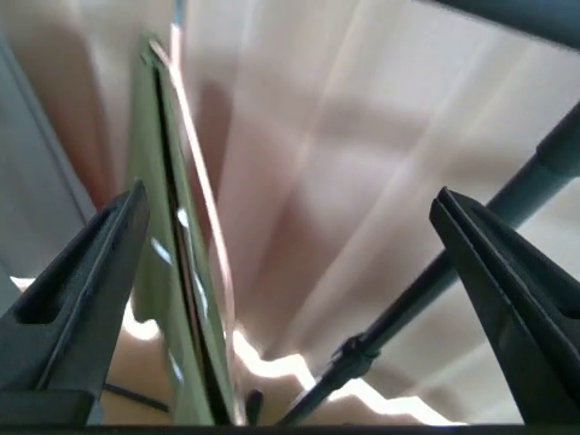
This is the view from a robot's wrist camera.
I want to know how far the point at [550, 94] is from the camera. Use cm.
44.8 centimetres

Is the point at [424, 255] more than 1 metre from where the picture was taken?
no

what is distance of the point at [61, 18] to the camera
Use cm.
41.1 centimetres

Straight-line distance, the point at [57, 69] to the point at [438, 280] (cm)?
48.8 centimetres

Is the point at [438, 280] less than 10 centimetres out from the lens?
no

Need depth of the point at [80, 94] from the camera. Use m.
0.492 metres

